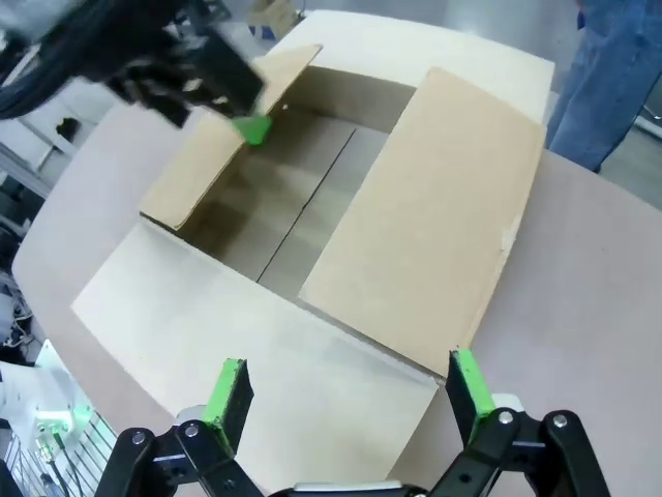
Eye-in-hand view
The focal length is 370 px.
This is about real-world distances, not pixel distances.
<question>Point [342, 357] is how far from point [603, 419]? Tell me briefly.</question>
<answer>Straight-line distance, point [603, 419] to point [342, 357]: 27.5 cm.</answer>
<question>If I'm looking through this camera, how far away is point [343, 281]? Tell me briefly.</question>
<answer>The range from the camera to point [343, 281] is 24.9 cm.</answer>
<question>How much distance separates the camera from point [43, 52]? Tell me briefly.</question>
<answer>Point [43, 52] is at a depth of 10.9 cm.</answer>
<question>How far is point [43, 52] from point [501, 403]? Use a full sentence.</question>
<answer>The actual distance between point [43, 52] and point [501, 403] is close to 22.1 cm.</answer>
<question>Check whether the distance from the camera to point [342, 357] is below 16 cm. Write 1 for yes and 0 for no.</question>
<answer>0</answer>
